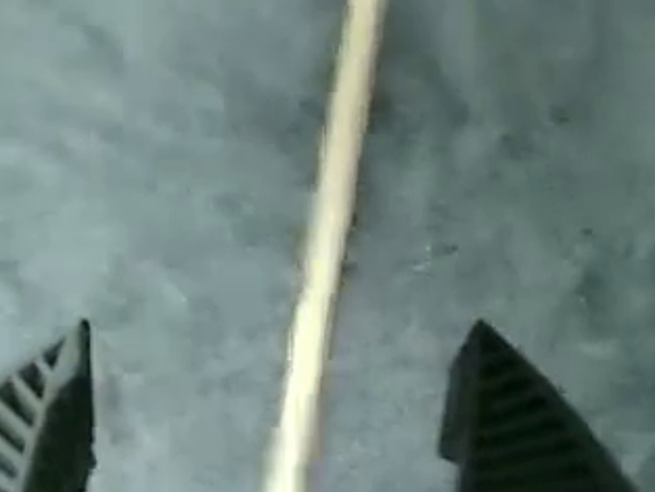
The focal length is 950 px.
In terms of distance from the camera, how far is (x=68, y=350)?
11.4 cm

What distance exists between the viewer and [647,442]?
0.20m

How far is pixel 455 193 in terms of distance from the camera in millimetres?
178

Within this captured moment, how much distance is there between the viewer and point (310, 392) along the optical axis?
18.8 centimetres

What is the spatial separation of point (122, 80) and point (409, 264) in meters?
0.06

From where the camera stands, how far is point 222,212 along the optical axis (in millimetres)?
177

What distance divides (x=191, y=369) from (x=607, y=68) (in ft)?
0.31

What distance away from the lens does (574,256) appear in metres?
0.18

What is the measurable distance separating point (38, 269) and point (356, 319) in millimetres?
62

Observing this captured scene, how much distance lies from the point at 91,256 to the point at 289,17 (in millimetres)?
59

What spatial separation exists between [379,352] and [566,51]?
0.209 ft

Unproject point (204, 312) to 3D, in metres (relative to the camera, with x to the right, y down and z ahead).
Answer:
(-0.024, 0.013, 0.182)

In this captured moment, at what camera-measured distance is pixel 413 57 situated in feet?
0.57

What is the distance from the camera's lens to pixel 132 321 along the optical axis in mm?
184

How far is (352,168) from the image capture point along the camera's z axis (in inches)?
6.96

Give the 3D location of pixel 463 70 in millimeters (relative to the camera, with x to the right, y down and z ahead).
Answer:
(24, -31, 174)

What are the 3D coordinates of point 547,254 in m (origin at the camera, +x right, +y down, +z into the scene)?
(0.039, 0.001, 0.183)

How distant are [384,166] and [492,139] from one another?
0.02m
